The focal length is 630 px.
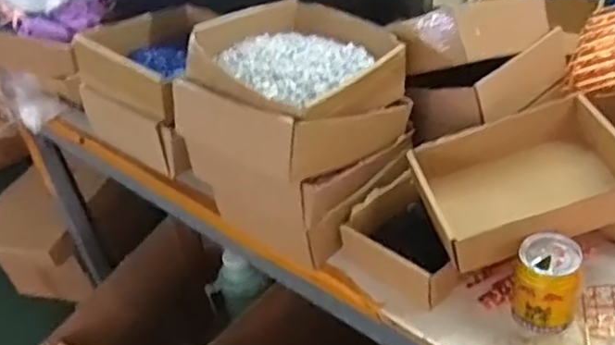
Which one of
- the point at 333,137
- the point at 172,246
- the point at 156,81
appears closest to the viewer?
the point at 333,137

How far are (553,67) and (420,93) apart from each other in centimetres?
19.5

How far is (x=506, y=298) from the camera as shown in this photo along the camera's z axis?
0.668m

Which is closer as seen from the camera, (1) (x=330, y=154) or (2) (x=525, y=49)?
(1) (x=330, y=154)

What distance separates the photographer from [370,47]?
790mm

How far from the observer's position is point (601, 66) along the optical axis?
2.591 feet

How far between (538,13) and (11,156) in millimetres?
1729

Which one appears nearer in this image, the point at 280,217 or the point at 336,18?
the point at 280,217

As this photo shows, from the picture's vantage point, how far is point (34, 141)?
1252mm

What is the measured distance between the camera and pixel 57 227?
1599mm

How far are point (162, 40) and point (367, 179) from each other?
0.424 meters

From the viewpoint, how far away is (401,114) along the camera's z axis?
751 millimetres

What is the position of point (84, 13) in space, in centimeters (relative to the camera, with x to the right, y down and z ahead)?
(-36.3, -26.0, 106.6)

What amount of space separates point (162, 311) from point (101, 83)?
0.595m

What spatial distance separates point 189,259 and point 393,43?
734 millimetres

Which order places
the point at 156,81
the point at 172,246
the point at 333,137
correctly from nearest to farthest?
the point at 333,137 → the point at 156,81 → the point at 172,246

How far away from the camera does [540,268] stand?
1.972 feet

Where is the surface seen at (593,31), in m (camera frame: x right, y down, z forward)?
(0.414, -0.204, 0.901)

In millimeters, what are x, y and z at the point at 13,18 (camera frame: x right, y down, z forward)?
(-461, -241, 1031)

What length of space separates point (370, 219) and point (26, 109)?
2.135ft

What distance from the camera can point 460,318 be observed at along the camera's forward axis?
0.666m

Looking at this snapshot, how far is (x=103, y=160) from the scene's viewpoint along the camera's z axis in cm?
103.1

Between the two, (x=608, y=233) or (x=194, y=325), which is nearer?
(x=608, y=233)
